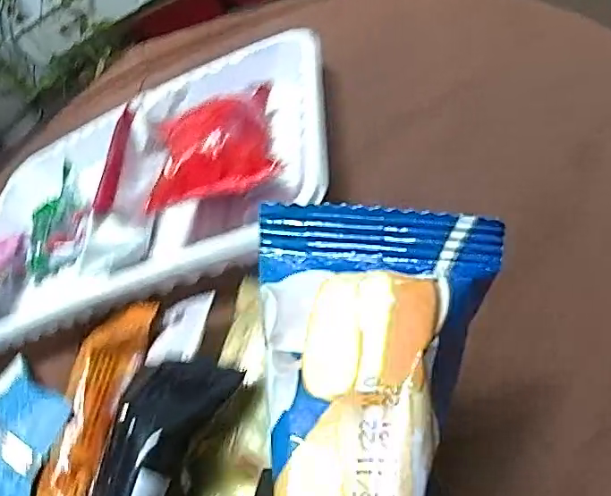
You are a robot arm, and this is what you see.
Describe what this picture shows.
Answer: Several colourful wrapped snack packets are on or above a brown surface, next to a white tray holding more wrapped items, with some greenery in the background.
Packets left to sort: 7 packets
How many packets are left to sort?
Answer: 7 packets
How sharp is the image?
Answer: Somewhat blurry
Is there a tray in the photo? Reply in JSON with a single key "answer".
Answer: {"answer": "yes"}
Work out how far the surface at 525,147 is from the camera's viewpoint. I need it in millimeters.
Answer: The surface at 525,147 sits about 247mm away.
